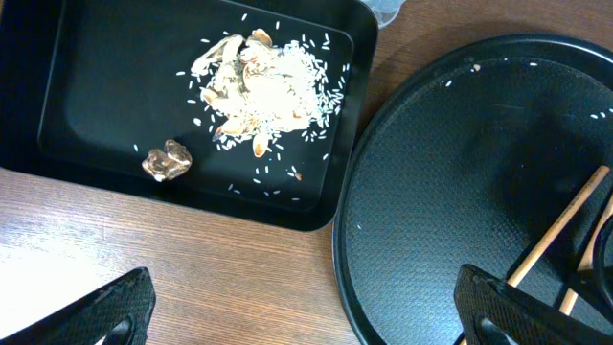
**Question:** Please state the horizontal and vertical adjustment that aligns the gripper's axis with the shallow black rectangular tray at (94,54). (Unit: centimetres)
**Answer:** left by 18.0 centimetres, up by 4.8 centimetres

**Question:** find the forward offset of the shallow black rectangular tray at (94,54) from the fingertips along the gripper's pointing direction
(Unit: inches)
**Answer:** roughly 8.2 inches

